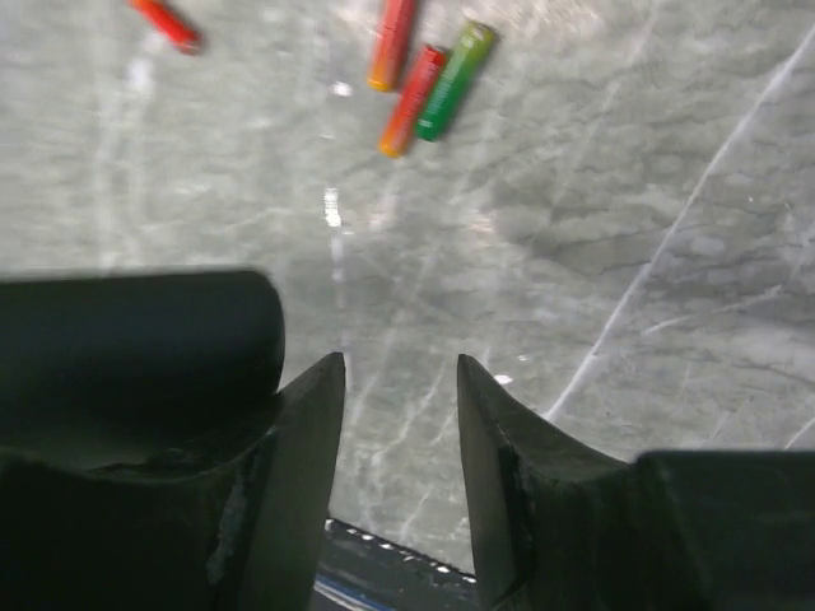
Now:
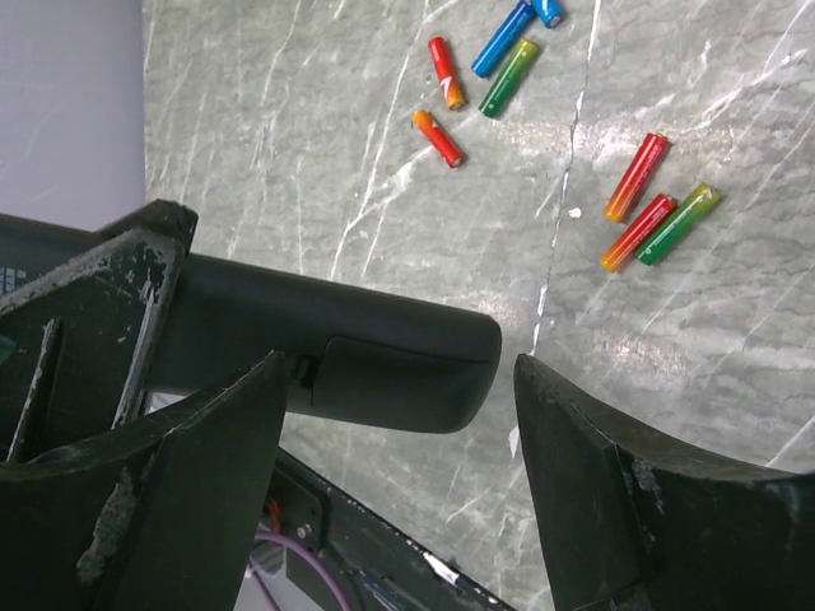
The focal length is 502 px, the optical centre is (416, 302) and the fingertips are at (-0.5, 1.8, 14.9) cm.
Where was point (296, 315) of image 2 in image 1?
out of view
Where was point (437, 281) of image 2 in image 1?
[218, 208]
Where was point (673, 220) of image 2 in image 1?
[447, 78]
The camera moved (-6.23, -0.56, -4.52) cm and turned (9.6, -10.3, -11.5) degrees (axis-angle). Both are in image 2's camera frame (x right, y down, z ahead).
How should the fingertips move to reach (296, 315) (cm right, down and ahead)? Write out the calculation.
Same point in image 1: out of view, so can't triangulate
Depth by eye ≈ 15.0 cm
Right of the camera = (x − centre x) × depth / focal length = (296 − 416) × 15.0 / 502 = -3.6 cm
Down from the camera = (y − centre y) × depth / focal length = (315 − 302) × 15.0 / 502 = 0.4 cm
From the fingertips = (right, down, depth) − fingertips = (-3.6, 0.4, 15.0) − (-0.5, 1.8, 14.9) = (-3.1, -1.4, 0.1) cm
Is that point where the fingertips would close? maybe
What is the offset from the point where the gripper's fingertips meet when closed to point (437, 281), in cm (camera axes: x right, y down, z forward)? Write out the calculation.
Same point in image 1: (218, 208)
Lens distortion: small
Corrected for the turn = (218, 208) rotated by (-9.6, 10.3, 11.5) degrees = (332, 269)
Disparity in x = 332 − 437 = -105 px
Pixels from centre = 332 − 416 = -84 px
Depth = (focal length × move right − pixels from centre × move ahead) / disparity = (502 × (-6.23) − (-84) × (-4.52)) / (-105) = (-3127.46 − 379.68) / (-105) = -3507.14 / (-105) = 33.4 cm
Right of the camera = (x − centre x) × depth / focal length = (437 − 416) × 33.4 / 502 = 1.4 cm
Down from the camera = (y − centre y) × depth / focal length = (281 − 302) × 33.4 / 502 = -1.4 cm
From the fingertips = (right, down, depth) − fingertips = (1.4, -1.4, 33.4) − (-0.5, 1.8, 14.9) = (1.9, -3.2, 18.5) cm
Is that point where the fingertips would close? no
